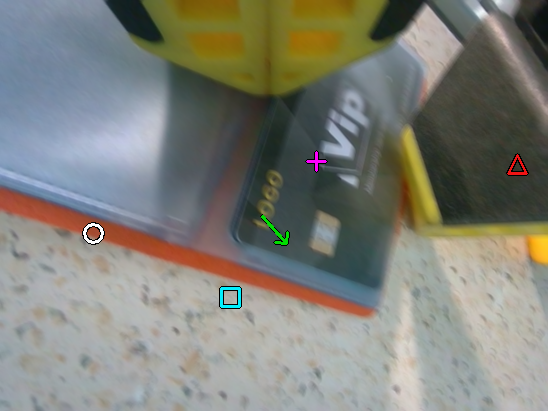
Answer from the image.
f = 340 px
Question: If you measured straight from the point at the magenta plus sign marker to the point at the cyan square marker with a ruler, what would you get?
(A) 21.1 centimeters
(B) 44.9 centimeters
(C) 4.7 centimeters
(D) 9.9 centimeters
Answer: C

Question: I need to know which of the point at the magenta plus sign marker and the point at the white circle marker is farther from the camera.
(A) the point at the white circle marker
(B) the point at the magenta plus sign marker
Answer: B

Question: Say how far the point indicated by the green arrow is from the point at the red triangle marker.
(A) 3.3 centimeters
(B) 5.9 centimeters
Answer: B

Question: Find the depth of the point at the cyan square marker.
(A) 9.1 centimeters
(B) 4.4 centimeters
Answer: A

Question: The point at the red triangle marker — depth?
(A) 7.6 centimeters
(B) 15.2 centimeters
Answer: A

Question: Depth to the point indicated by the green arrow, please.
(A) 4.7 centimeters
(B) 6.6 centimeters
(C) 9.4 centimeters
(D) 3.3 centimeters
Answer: C

